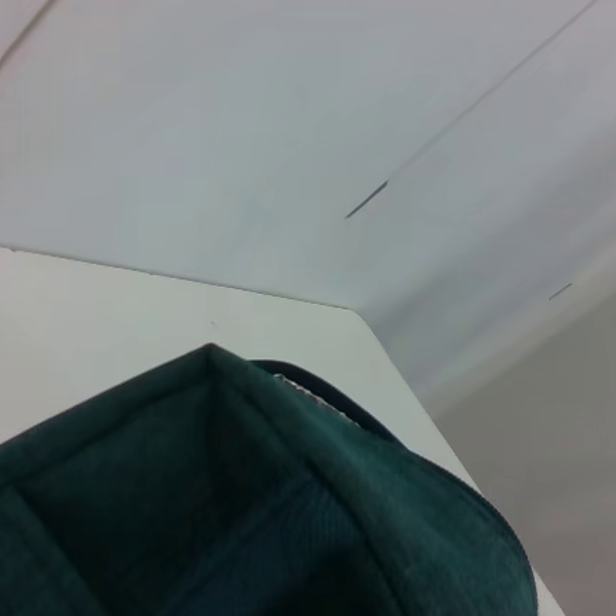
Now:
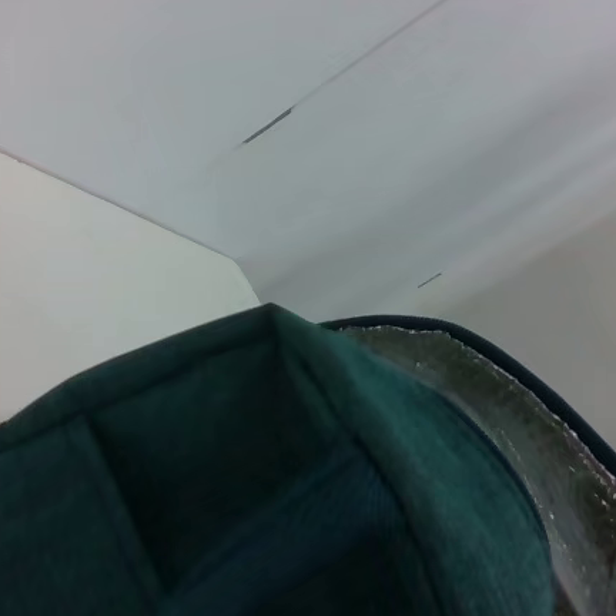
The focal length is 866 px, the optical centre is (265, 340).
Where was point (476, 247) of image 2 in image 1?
[605, 255]
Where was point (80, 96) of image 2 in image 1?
[195, 216]
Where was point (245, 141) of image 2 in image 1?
[347, 218]
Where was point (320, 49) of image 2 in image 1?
[403, 136]
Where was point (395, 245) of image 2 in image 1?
[515, 270]
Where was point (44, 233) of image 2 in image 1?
[176, 332]
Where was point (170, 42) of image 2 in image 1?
[265, 162]
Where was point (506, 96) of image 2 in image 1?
[603, 129]
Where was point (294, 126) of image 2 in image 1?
[390, 197]
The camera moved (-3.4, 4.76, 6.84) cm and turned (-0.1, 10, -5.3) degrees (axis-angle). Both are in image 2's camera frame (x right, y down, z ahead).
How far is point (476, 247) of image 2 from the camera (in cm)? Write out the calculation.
In image 1: (605, 255)
Lens distortion: small
Without the rotation = (605, 255) rotated by (0.1, -10, 5.3) degrees = (446, 281)
Disparity in y = 281 - 247 = 34 px
Pixels from centre = 281 - 340 = -59 px
Depth = (focal length * move down - pixels from centre * move ahead) / disparity = (866 * 4.76 - (-59) * 6.84) / 34 = (4122.16 - (-403.56)) / 34 = 4525.72 / 34 = 133.1 cm
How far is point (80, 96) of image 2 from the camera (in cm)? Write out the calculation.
In image 1: (195, 216)
Lens distortion: small
Without the rotation = (195, 216) rotated by (0.1, -10, 5.3) degrees = (52, 198)
Disparity in y = 198 - 96 = 102 px
Pixels from centre = 198 - 340 = -142 px
Depth = (focal length * move down - pixels from centre * move ahead) / disparity = (866 * 4.76 - (-142) * 6.84) / 102 = (4122.16 - (-971.28)) / 102 = 5093.44 / 102 = 49.9 cm
